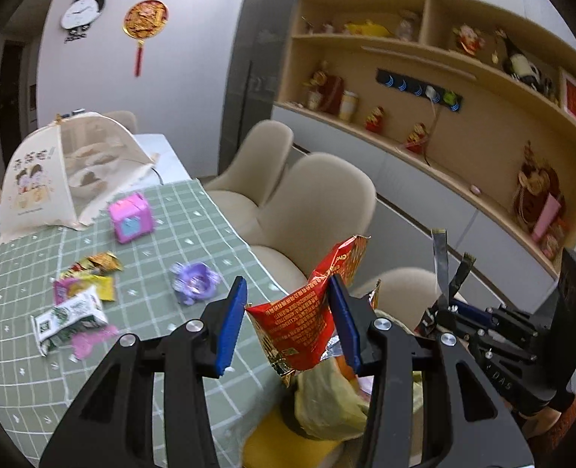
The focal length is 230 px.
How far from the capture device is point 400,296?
0.400 m

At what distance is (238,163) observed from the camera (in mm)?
1252

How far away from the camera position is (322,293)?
112 millimetres

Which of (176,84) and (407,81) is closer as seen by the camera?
(407,81)

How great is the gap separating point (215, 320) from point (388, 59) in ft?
4.480

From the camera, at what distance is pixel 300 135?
1188 mm

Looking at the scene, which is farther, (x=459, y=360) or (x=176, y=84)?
(x=176, y=84)

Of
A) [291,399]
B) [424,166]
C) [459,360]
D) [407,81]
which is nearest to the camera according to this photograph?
[459,360]

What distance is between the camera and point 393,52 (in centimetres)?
74.3

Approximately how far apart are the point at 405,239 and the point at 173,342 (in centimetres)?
92.6

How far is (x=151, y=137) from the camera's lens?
98.8 centimetres

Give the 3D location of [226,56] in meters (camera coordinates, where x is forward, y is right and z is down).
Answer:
(1.558, -0.550, -1.584)

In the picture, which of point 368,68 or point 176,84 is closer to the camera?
point 368,68

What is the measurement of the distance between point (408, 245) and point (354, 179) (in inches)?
14.30

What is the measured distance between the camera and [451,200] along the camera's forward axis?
2.137ft

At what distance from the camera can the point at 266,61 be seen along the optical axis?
123.3 cm

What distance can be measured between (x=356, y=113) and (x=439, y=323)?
1294 millimetres

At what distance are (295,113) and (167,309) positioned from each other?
1184 millimetres

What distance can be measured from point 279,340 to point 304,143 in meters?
1.205

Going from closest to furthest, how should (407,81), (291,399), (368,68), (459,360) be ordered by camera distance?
(459,360)
(291,399)
(407,81)
(368,68)

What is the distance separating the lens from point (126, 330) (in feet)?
0.913

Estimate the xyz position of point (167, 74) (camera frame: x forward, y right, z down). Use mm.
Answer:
(1387, -1011, -1331)

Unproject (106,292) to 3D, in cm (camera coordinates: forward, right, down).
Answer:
(29.9, -31.5, 10.6)
